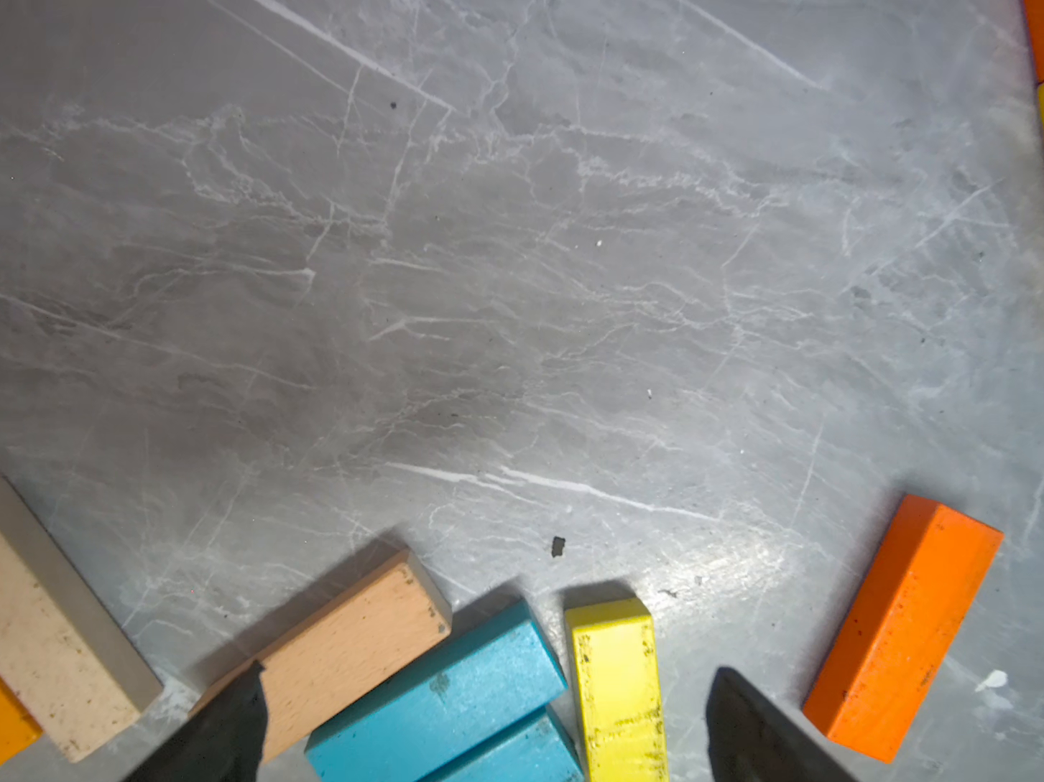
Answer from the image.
**depth of the orange block at pixel (x=934, y=558)
Use mm. Number only.**
172

**Say the depth of the yellow block at pixel (x=613, y=630). Use mm. Number only.**
167

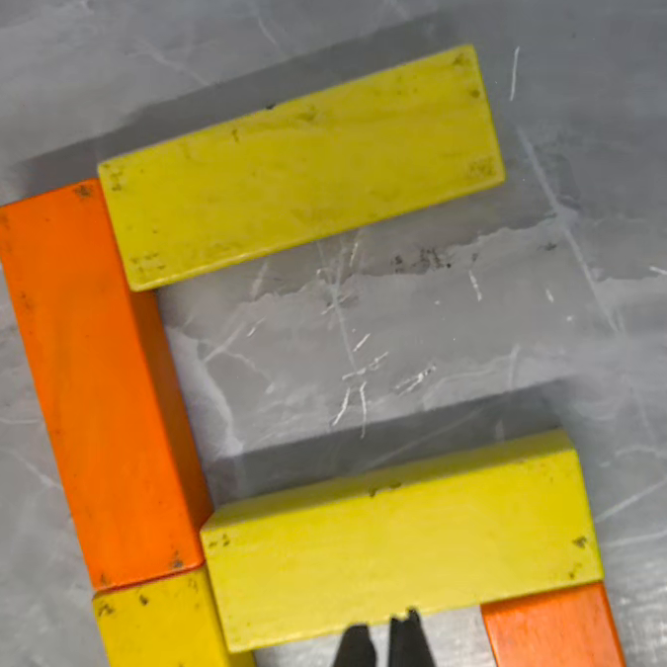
**depth of the orange block at pixel (x=92, y=327)
Use mm. Number only.**
157

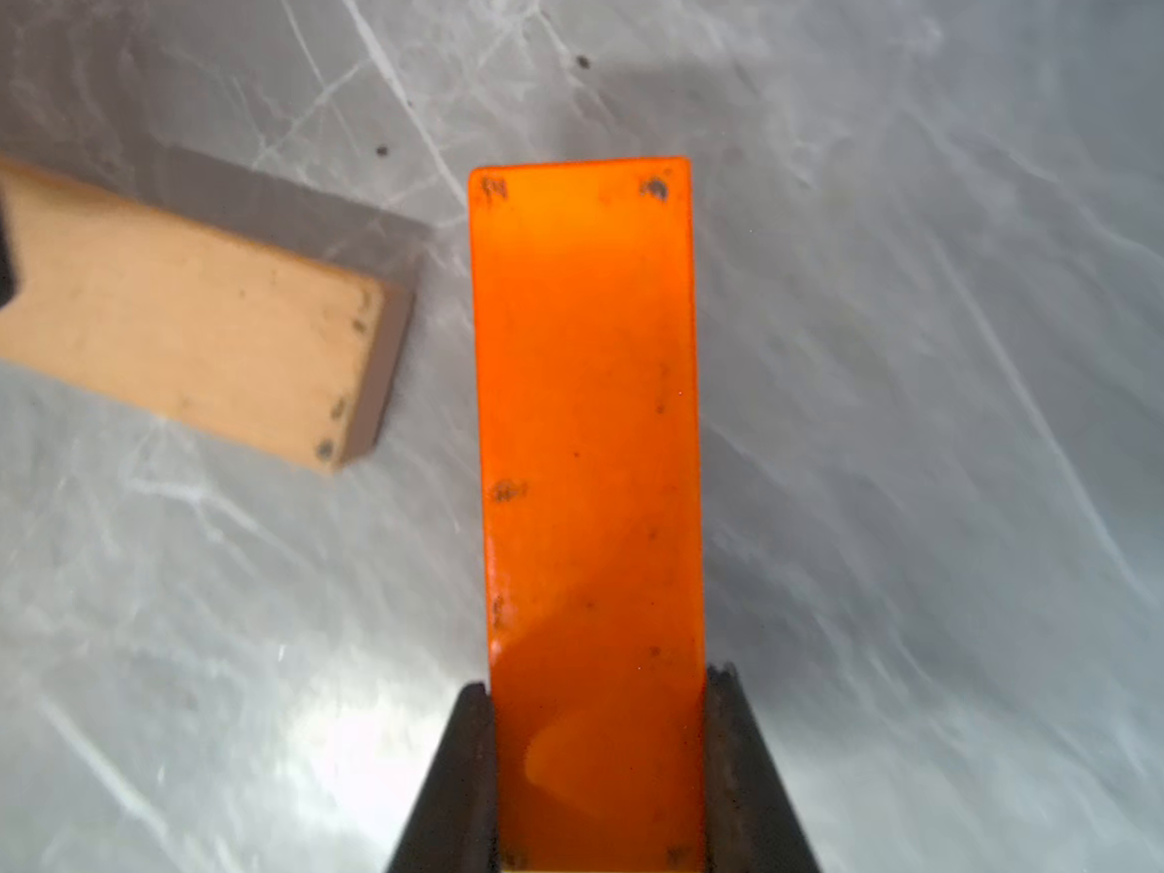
**depth of the orange side block
Use mm. Number only.**
85

